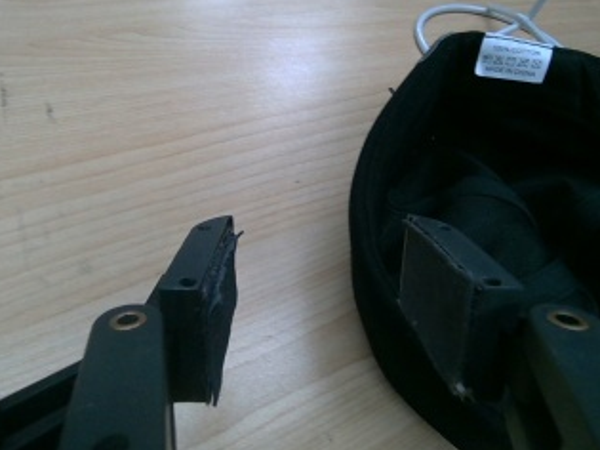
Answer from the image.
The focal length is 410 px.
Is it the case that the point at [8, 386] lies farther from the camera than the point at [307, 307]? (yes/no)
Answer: no
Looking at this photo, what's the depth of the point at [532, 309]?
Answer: ~7.1 centimeters
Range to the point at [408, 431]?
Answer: ~15.8 centimeters
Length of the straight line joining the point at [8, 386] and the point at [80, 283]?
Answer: ~4.4 centimeters
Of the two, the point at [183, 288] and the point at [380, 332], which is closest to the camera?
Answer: the point at [183, 288]
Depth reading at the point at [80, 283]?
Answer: ~16.4 centimeters
